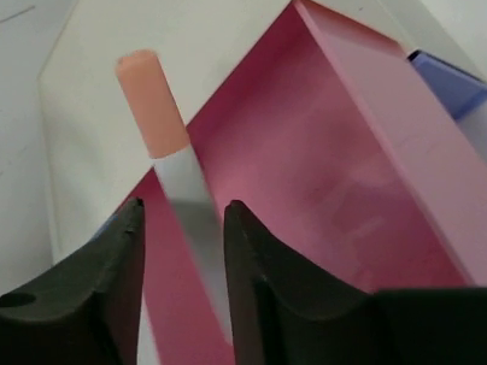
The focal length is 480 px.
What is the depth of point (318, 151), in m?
0.238
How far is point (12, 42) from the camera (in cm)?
51.5
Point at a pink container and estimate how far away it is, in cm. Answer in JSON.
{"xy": [323, 133], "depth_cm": 23.7}
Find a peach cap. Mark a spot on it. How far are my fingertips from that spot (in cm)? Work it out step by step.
Where the fingertips would meet: at (185, 208), depth ≈ 14.9 cm
Peach cap: at (139, 70), depth ≈ 13.1 cm
Forward = object depth − fingertip depth = 13.1 − 14.9 = -1.8 cm
Right of the fingertips ≈ -1.2 cm
Down from the fingertips ≈ -4.1 cm
Straight-line distance = √(forward² + right² + down²) = √((-1.8)² + (-1.2)² + (-4.1)²) = 4.6 cm
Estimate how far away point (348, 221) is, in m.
0.217
